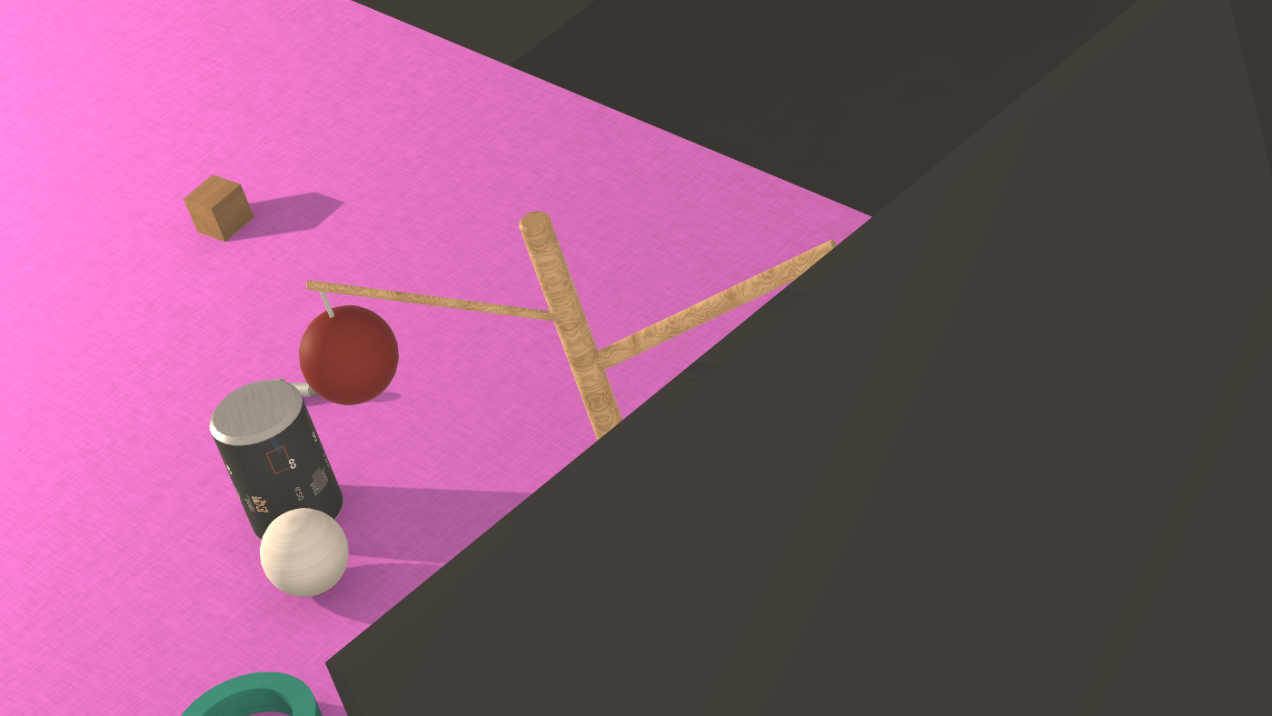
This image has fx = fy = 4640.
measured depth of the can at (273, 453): 11.5 feet
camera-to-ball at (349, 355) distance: 10.0 feet
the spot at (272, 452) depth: 11.5 feet
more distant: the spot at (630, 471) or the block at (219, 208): The block at (219, 208)
